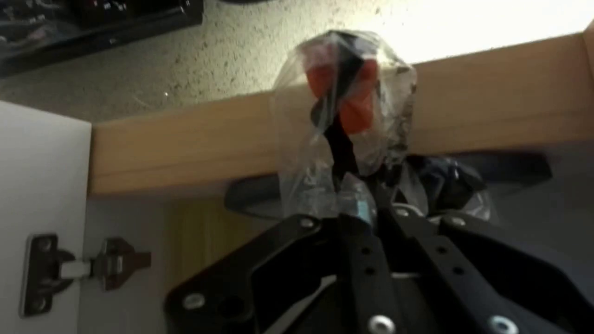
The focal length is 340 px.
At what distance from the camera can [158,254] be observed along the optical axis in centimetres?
38.4

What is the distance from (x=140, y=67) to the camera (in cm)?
71.3

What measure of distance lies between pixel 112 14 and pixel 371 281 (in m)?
0.669

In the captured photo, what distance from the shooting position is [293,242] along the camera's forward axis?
0.360 ft

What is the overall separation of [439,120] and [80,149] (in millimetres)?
299

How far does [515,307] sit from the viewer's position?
74 mm

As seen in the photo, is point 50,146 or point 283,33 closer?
point 50,146

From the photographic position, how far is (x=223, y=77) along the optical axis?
2.150 ft

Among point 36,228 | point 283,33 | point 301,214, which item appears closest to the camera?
point 301,214

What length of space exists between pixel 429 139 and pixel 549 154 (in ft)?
0.273

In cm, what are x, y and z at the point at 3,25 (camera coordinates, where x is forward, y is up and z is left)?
(65.2, 27.4, 56.3)

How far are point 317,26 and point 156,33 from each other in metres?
0.289

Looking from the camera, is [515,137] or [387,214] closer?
[387,214]

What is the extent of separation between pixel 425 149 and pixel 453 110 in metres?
0.032

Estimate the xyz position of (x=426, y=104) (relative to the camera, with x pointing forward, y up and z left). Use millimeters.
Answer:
(230, 44, -86)

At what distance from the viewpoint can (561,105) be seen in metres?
0.206

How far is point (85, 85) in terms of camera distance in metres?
0.748

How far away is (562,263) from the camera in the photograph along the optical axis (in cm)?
9.9

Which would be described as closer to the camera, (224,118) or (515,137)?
(515,137)

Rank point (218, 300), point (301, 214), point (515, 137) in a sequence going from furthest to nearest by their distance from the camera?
point (515, 137) → point (301, 214) → point (218, 300)

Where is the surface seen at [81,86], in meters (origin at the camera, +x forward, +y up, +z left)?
(0.750, 0.182, 0.478)

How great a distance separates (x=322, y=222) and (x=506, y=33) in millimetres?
588

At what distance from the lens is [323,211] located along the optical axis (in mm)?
136
